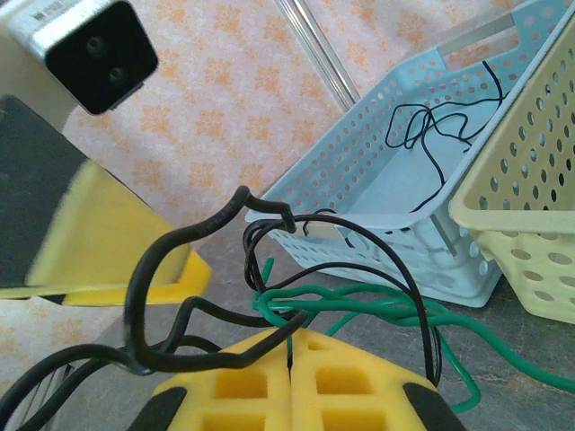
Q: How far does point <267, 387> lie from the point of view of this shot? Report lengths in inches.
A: 2.6 in.
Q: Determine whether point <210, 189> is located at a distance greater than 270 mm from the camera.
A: Yes.
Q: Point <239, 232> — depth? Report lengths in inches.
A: 22.5 in.
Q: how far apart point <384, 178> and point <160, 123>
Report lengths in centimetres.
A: 40.9 cm.
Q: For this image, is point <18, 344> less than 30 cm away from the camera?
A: No.
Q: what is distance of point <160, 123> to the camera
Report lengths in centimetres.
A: 60.9 cm.
